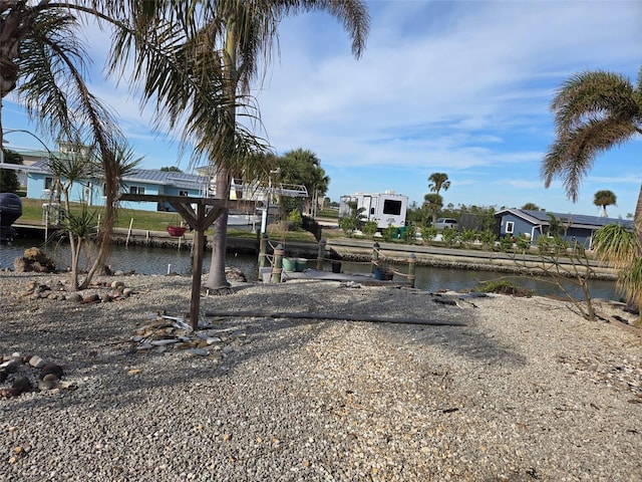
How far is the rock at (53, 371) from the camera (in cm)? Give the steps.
Opposite edges: (40, 370), (63, 370)
Physical span ~ 19.5 cm
Span in the image = 63 - 40 = 23 px
Focal length ~ 460 px
Depth = focal length * physical span / span in the image = 460 * 19.5 / 23 = 390.0 cm
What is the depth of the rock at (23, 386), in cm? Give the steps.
Opposite edges: (11, 390), (31, 383)
Physical span ~ 16.5 cm
Span in the image = sqrt((31 - 11)**2 + (390 - 383)**2) = 21 px
Depth = focal length * physical span / span in the image = 460 * 16.5 / 21 = 361.4 cm
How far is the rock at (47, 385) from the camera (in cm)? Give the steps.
Opposite edges: (38, 385), (57, 384)
Physical span ~ 15.7 cm
Span in the image = sqrt((57 - 38)**2 + (385 - 384)**2) = 19 px
Depth = focal length * physical span / span in the image = 460 * 15.7 / 19 = 380.1 cm
